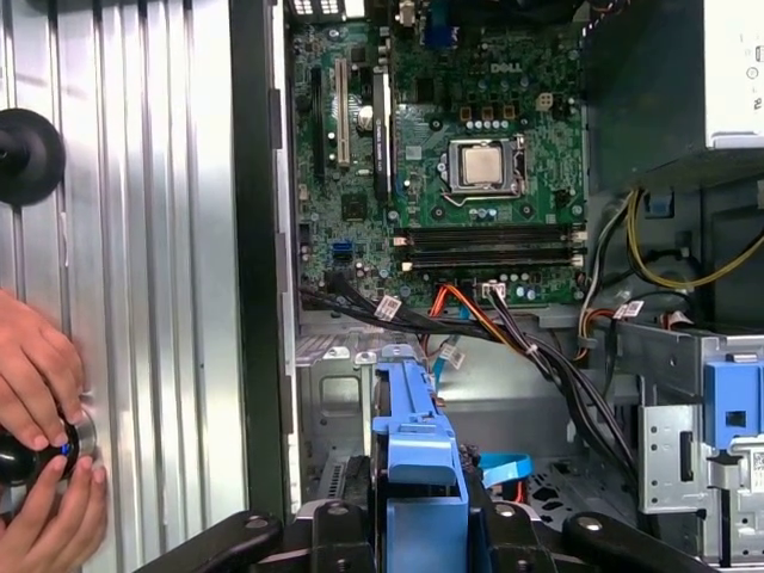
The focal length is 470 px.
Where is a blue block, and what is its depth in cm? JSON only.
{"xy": [733, 384], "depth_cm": 25.0}
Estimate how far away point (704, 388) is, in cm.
25.8
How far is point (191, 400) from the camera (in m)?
0.42
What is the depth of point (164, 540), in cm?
43.3
